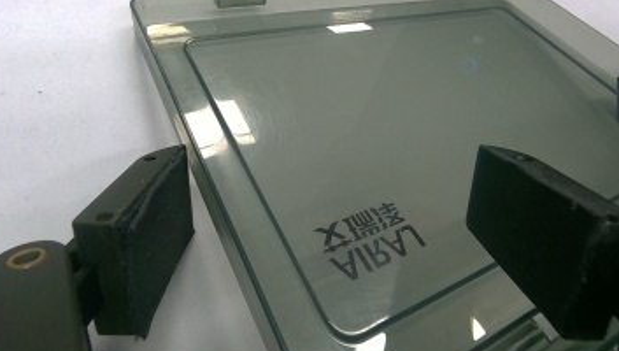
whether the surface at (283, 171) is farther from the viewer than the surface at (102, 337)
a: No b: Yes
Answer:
b: Yes
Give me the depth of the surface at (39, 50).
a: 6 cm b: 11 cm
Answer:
b: 11 cm
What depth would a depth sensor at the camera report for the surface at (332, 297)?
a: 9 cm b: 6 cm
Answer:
a: 9 cm
